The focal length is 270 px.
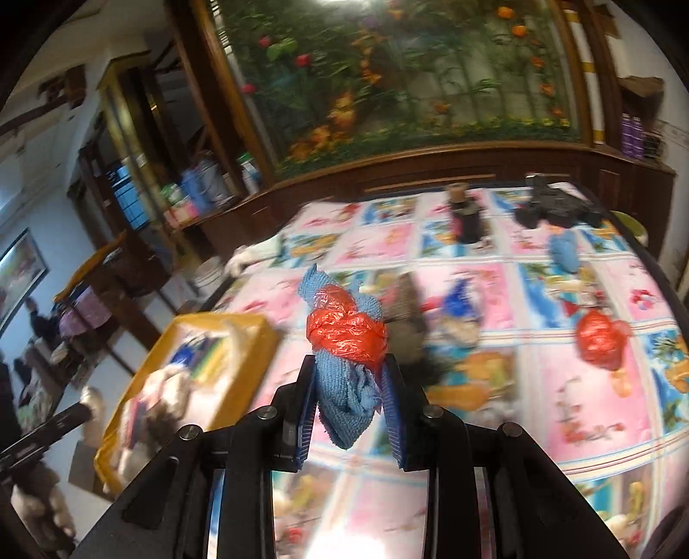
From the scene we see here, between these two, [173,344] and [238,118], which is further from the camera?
[238,118]

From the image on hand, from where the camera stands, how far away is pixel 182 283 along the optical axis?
2.169 m

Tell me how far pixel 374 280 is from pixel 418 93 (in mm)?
1132

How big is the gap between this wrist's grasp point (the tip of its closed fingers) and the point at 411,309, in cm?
14.0

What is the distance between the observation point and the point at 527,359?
21.3 centimetres

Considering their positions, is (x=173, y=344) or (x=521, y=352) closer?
(x=521, y=352)

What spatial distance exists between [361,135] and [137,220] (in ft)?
14.530

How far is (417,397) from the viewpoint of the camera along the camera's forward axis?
0.083m

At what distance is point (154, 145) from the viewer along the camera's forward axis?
1462mm

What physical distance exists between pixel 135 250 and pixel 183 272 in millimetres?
1582

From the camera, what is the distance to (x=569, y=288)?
251mm

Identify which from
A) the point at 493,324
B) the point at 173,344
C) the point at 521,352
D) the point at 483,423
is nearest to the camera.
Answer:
the point at 483,423

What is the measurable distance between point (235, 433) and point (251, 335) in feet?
0.944

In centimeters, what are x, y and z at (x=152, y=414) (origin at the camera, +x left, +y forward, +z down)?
(24.2, 23.5, 14.7)

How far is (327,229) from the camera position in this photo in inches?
23.32

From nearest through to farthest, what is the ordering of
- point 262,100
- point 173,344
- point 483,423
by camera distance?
point 483,423, point 173,344, point 262,100

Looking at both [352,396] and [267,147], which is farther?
[267,147]

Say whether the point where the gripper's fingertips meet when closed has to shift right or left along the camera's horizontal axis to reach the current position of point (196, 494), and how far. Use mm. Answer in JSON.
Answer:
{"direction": "left", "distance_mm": 40}

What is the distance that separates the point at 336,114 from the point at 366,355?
134.8 centimetres

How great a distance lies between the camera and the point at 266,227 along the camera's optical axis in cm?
155.5

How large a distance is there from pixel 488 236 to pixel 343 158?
3.602ft

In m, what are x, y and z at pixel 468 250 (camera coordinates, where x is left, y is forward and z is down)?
(-0.183, 0.374, -0.068)

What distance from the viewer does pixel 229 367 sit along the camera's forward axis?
0.918ft

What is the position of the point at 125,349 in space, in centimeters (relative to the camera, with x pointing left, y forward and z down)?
(245.7, 208.9, 60.3)

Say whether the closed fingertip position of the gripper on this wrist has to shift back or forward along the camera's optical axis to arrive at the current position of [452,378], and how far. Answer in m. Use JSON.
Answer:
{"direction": "forward", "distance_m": 0.102}

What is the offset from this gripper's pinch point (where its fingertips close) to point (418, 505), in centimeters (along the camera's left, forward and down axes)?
(-5.2, 2.2, 12.5)

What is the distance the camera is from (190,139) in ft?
5.429
